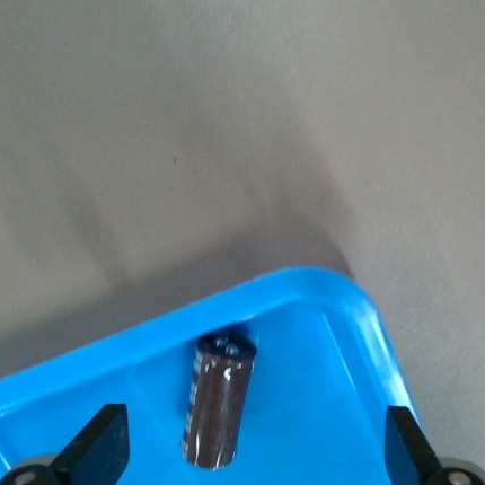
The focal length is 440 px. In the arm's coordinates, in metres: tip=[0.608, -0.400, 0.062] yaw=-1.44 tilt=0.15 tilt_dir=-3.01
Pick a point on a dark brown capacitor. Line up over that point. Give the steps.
Dark brown capacitor: at (220, 399)
Going straight down, the gripper lands at: (264, 354)
Gap right in the image ~ -0.020 m
Gap up in the image ~ -0.011 m
Image right, in the arm's axes = (cos(yaw), sin(yaw)) = (cos(-1.44), sin(-1.44)) = (0.130, -0.991)
Image up, in the arm's axes = (-sin(yaw), cos(yaw)) = (0.991, 0.130)
Move = gap right * image right + gap up * image up = -0.020 * (0.130, -0.991) + (-0.011) * (0.991, 0.130) = (-0.014, 0.018) m
New position = tip + move = (0.608, -0.400) + (-0.014, 0.018) = (0.594, -0.382) m
Length of the move = sqrt((-0.014)**2 + 0.018**2) = 0.023 m
Lined up before moving (within 0.02 m)? 0.023 >= 0.02, so no
